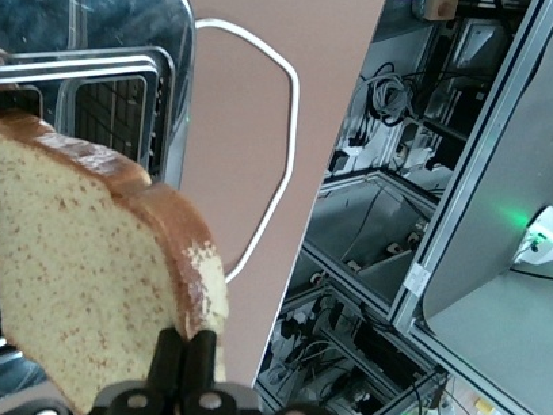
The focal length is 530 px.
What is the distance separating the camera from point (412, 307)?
1392 mm

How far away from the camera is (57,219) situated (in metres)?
0.19

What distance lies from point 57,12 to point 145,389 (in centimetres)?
15.7

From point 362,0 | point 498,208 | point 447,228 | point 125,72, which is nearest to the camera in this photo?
point 125,72

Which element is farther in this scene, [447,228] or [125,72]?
[447,228]

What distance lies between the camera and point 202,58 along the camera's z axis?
0.50 m

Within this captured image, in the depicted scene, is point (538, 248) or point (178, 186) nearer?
point (178, 186)

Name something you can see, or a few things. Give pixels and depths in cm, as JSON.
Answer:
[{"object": "bread", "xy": [92, 277], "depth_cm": 18.1}]

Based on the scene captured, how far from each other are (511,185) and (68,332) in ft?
4.43

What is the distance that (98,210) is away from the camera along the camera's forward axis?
6.66 inches

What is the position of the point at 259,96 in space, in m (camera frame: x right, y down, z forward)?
(-0.020, -0.124, 0.581)

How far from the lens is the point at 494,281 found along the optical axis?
5.811ft

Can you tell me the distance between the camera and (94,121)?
26.4cm

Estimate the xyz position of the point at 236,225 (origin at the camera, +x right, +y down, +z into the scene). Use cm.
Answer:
(-5.2, 2.3, 67.3)

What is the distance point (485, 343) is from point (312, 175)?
105.0cm

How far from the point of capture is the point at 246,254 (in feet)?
2.34

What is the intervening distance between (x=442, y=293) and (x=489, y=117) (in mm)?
530

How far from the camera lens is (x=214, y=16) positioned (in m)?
0.48
